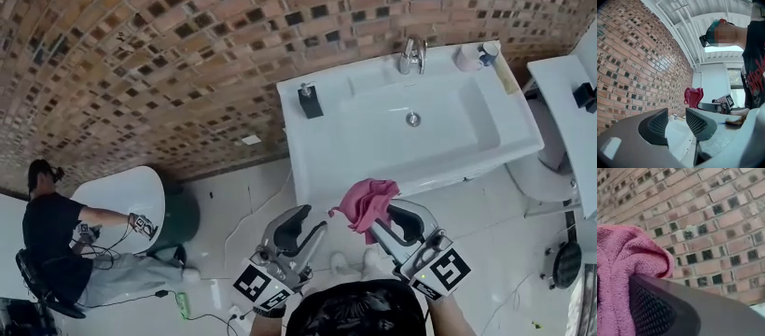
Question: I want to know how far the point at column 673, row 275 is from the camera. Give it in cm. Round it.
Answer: 72

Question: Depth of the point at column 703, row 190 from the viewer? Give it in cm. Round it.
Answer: 60

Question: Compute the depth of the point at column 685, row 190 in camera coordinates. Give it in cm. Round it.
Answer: 63

